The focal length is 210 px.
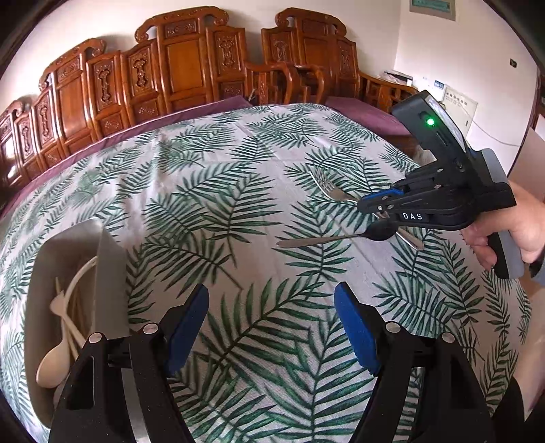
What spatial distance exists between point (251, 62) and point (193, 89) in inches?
14.15

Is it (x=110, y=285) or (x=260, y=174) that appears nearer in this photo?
(x=110, y=285)

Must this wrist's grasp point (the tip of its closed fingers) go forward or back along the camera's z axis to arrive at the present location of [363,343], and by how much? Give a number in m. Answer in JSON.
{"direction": "back", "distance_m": 0.055}

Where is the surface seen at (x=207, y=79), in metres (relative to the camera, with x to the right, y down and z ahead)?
(-0.344, -0.813, 0.859)

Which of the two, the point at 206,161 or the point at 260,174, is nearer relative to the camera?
the point at 260,174

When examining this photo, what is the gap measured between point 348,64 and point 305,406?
1.651 metres

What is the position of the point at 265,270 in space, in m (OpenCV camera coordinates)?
(-0.007, 0.035, 0.190)

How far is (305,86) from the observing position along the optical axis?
705 mm

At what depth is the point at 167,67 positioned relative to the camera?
73.6 centimetres

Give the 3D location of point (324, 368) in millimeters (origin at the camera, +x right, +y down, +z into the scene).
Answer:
(40, 104, 132)

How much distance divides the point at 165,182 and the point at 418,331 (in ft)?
1.198

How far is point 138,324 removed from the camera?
14.6 centimetres

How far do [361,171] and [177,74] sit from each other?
3.539 ft

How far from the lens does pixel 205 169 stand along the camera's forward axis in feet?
0.980

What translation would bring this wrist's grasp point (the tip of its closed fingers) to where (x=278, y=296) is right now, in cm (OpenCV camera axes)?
(0.6, 2.0, 4.3)

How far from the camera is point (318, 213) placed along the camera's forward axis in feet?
0.788

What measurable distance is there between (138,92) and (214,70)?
426 mm

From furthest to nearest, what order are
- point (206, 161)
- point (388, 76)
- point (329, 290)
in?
1. point (388, 76)
2. point (206, 161)
3. point (329, 290)

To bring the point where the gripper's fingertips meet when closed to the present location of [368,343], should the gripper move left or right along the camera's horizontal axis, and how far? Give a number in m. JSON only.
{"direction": "right", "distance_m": 0.040}

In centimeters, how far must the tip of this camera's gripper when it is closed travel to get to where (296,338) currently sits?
5.6

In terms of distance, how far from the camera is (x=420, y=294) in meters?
0.170

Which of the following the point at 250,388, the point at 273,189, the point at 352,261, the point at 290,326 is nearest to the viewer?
the point at 250,388

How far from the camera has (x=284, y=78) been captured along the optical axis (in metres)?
0.646

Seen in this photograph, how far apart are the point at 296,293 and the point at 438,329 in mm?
154

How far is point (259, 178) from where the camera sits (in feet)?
0.930

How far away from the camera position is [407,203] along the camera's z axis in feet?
0.513

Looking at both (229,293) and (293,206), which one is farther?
(293,206)
